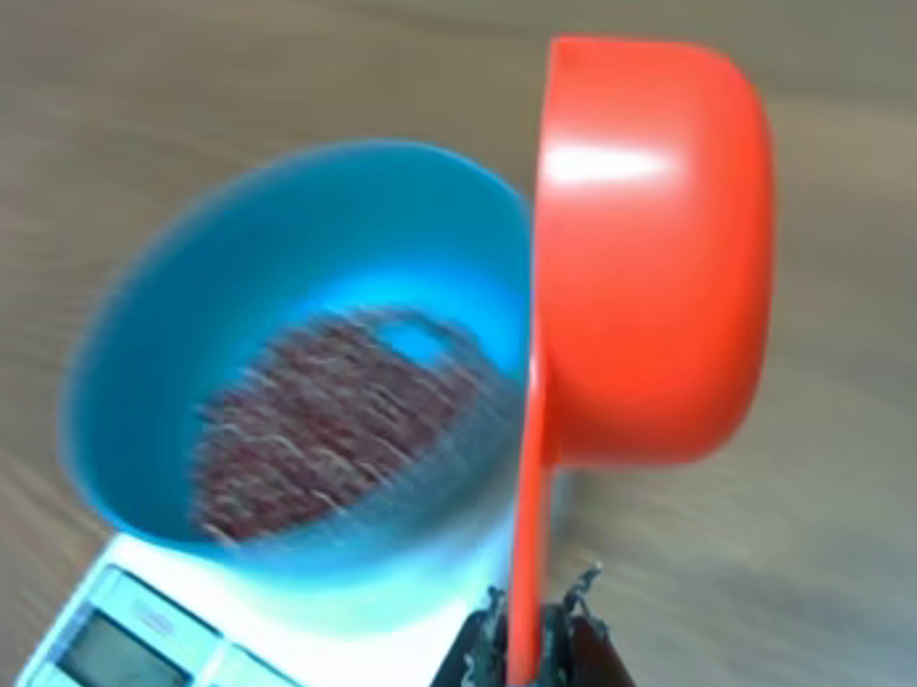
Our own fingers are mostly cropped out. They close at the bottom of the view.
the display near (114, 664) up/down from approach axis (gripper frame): 6.7 in down
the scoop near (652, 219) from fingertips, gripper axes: 0.4 in right, 1.7 in up, 0.8 in forward
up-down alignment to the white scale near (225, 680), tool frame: 6.4 in down
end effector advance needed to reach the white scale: 6.0 in
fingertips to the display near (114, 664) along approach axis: 6.5 in
